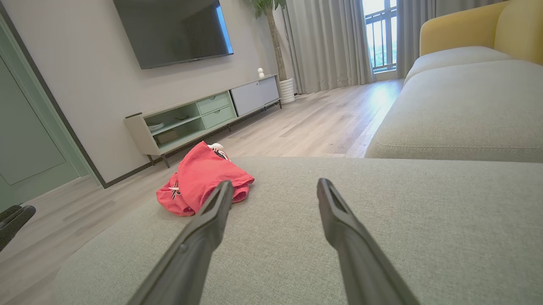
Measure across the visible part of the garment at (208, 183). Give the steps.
True size ~ 14.4 cm
Opposite edges: (179, 216), (230, 160)
Size in pixels = sqrt((230 - 179)**2 + (216 - 160)**2) = 76 px
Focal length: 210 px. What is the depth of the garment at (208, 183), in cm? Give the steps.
Depth = focal length * true size / size in pixels = 210 * 14.4 / 76 = 39.8 cm
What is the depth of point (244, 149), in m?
1.847
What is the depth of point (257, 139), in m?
2.020
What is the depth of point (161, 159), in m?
2.203
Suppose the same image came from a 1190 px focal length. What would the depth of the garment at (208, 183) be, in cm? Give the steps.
Depth = focal length * true size / size in pixels = 1190 * 14.4 / 76 = 225.5 cm
